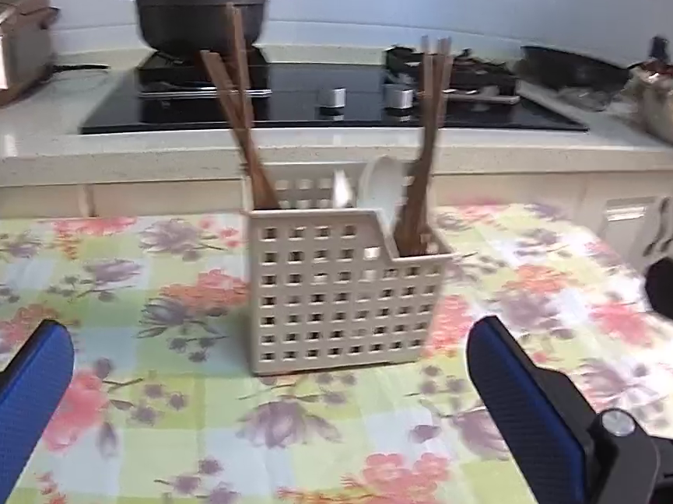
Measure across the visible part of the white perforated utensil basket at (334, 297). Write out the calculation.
Physical size ≈ 16.0 cm
Opposite edges: (348, 163), (351, 366)
Apparent size = √((351 − 348)² + (366 − 163)²) = 203 px
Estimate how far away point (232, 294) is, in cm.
45.8
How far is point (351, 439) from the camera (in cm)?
30.0
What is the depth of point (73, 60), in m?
1.030
